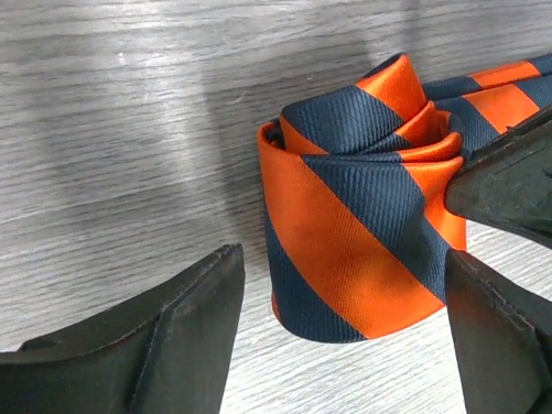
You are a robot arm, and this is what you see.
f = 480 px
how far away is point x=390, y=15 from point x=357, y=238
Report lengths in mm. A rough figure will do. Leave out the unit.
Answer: 87
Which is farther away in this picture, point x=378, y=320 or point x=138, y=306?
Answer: point x=378, y=320
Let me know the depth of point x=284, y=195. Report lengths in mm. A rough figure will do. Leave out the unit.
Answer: 134
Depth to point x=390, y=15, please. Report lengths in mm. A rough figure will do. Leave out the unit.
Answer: 166
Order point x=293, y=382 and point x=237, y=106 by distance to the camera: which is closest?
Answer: point x=237, y=106
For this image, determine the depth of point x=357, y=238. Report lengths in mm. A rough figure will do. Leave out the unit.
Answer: 132
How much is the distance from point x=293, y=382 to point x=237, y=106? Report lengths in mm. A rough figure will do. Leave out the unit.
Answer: 112
